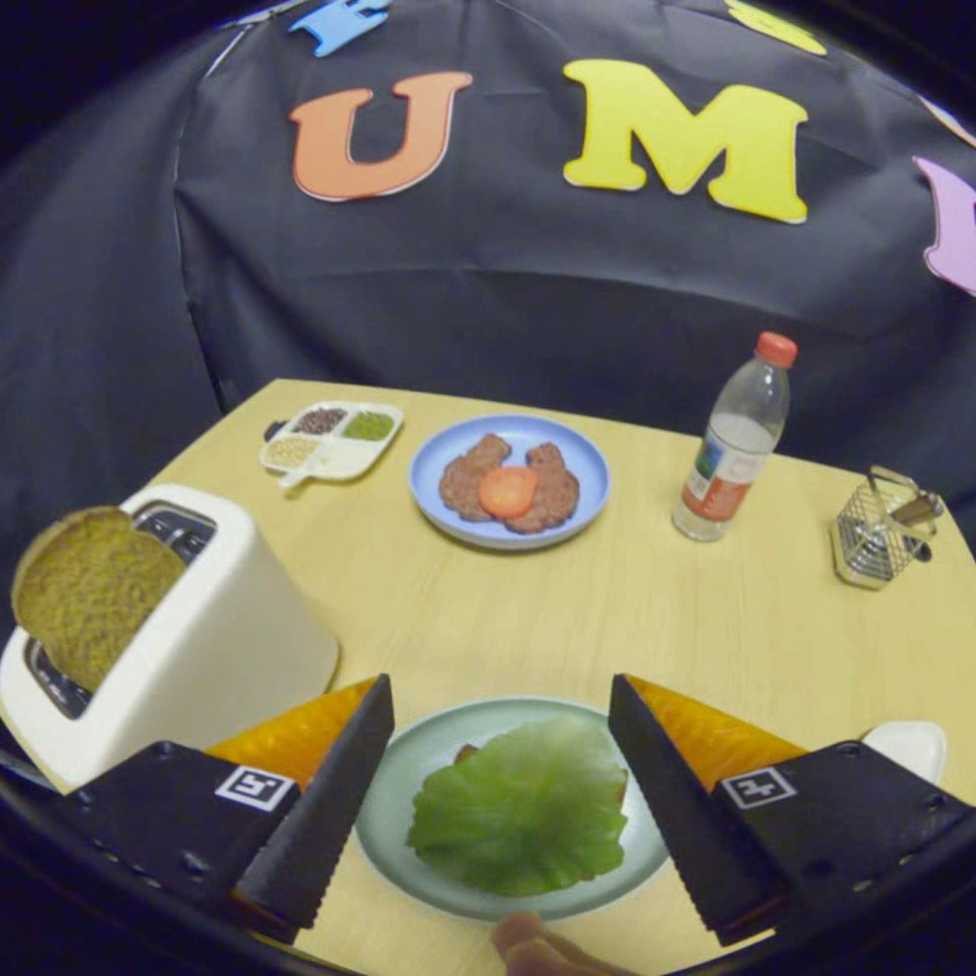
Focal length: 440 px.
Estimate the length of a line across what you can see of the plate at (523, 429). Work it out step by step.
True span ≈ 21.3 cm
Opposite edges: (411, 482), (609, 482)
Span in pixels = 609 - 411 = 198 px
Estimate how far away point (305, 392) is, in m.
0.68
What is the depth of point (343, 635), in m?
0.33
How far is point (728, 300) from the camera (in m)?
0.53
